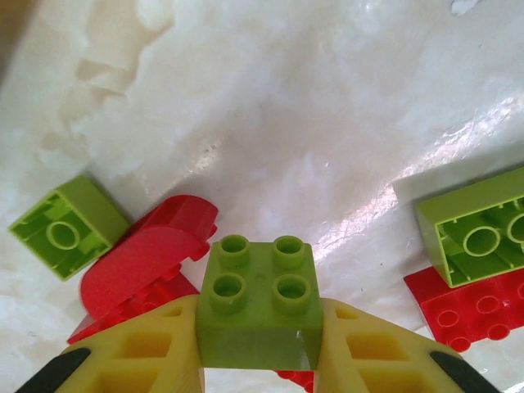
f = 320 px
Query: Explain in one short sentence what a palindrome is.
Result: A palindrome is a word or phrase that reads the same forwards and backwards.
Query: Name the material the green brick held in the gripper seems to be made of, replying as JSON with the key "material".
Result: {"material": "plastic"}
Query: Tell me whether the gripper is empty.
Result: No, it's holding a brick.
Query: Before I do anything, I need to know how wide the lime four-stud brick at (258, 299) is. Use centimetres. Reply in plain English.
Result: Something like 3.1 cm.
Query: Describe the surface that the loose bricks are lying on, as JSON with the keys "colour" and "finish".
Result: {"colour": "whitish, marbled", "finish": "glossy"}
